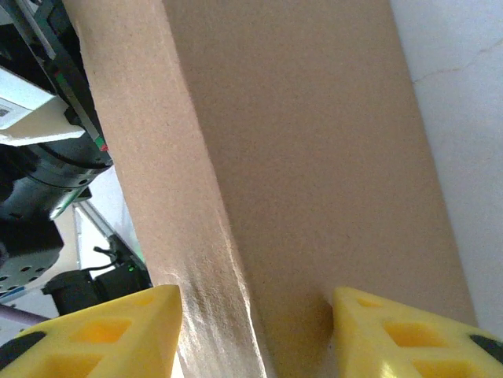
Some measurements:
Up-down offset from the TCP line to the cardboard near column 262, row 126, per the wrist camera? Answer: up: 0.050 m
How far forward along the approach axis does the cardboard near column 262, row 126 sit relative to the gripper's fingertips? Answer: 0.013 m
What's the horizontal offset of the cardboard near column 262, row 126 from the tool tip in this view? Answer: right: 0.002 m
